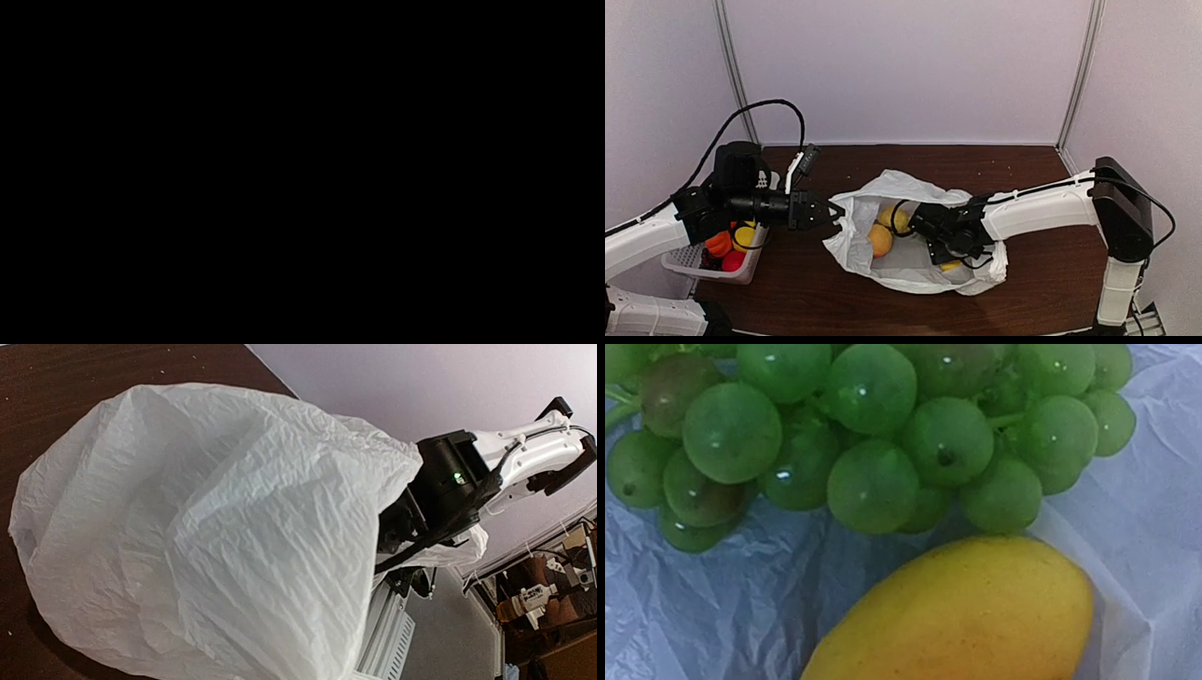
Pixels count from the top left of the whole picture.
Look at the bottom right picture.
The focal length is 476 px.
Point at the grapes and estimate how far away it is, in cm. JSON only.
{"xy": [864, 413], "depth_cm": 8.9}
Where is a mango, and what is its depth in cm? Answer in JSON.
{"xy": [934, 654], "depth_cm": 8.3}
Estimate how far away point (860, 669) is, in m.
0.083
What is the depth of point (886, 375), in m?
0.089
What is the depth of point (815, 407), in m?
0.094
